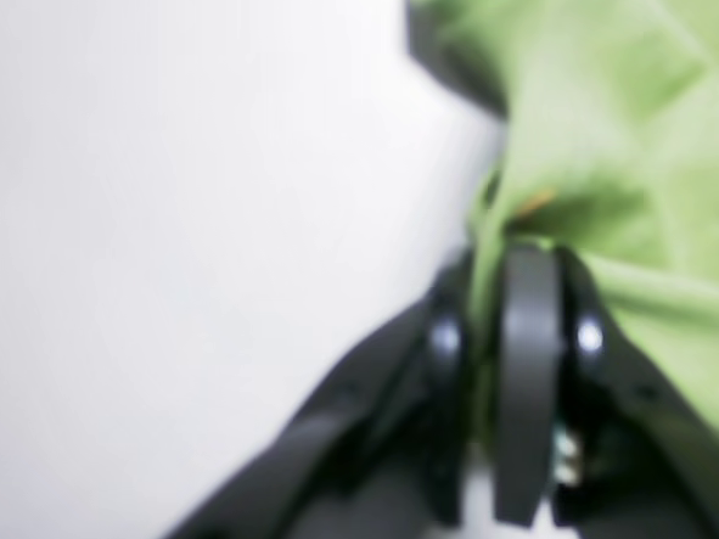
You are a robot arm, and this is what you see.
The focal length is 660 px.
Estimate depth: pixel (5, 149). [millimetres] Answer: Approximately 203 millimetres.
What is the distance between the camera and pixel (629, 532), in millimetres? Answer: Maybe 77 millimetres.
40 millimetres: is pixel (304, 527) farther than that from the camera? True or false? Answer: true
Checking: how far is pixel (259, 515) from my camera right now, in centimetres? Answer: About 6.9 centimetres from the camera.
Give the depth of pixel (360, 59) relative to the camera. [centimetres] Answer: Depth: 17.9 centimetres.
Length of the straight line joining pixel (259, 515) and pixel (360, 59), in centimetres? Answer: About 13.6 centimetres apart.
